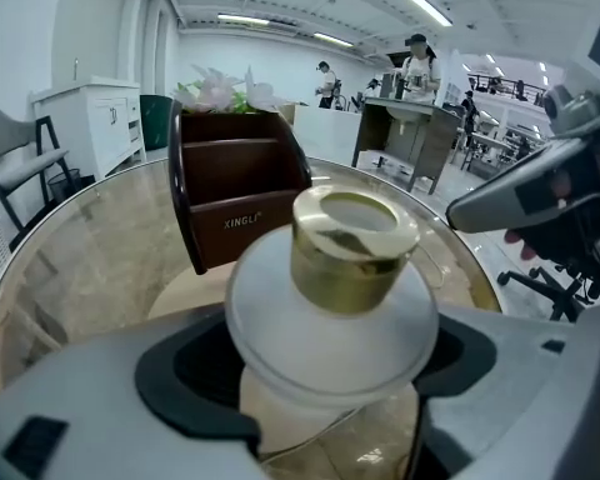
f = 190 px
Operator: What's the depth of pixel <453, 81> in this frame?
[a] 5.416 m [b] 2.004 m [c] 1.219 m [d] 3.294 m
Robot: [d]
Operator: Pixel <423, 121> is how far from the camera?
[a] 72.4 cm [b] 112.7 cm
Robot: [b]
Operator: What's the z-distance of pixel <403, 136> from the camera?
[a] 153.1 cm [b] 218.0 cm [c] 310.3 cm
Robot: [a]
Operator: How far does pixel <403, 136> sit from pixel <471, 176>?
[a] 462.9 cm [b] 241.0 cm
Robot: [b]
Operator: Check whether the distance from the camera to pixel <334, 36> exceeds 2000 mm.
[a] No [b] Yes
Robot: [b]
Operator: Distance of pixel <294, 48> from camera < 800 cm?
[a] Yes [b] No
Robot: [a]
